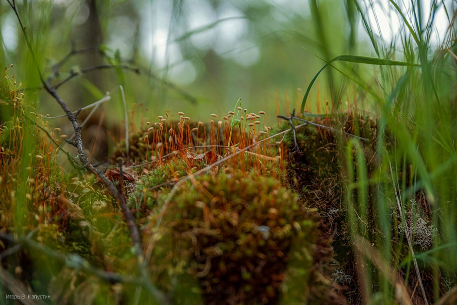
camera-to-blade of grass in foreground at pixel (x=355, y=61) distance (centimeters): 27
